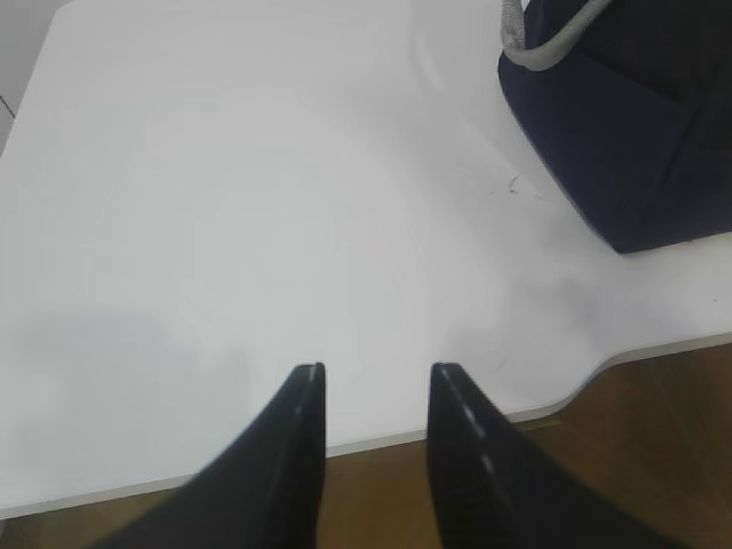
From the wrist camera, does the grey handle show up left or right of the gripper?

right

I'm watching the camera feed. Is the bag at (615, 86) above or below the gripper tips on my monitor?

above

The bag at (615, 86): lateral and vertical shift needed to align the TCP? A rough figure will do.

right: 140 mm, then up: 49 mm

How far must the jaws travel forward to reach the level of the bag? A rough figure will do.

243 mm

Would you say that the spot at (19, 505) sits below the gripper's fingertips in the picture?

yes

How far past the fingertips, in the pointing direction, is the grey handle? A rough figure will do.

274 mm

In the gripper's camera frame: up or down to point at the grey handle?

up

